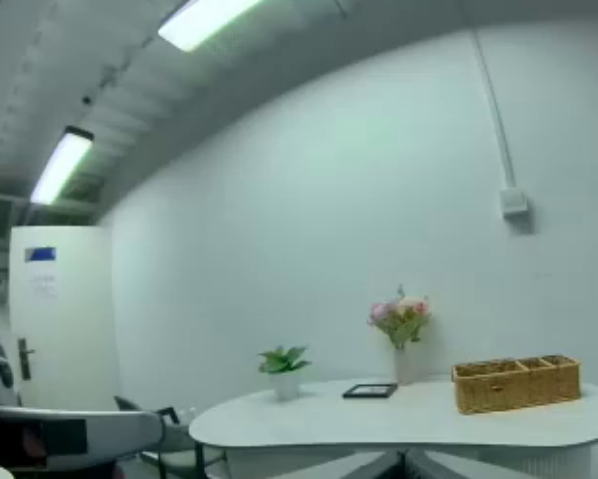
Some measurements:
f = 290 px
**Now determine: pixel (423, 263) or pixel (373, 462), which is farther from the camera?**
pixel (423, 263)

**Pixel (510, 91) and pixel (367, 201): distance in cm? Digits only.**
76.9

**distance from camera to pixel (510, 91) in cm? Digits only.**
96.4

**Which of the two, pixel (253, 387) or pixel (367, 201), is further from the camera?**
pixel (253, 387)

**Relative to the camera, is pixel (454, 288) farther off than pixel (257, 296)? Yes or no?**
No

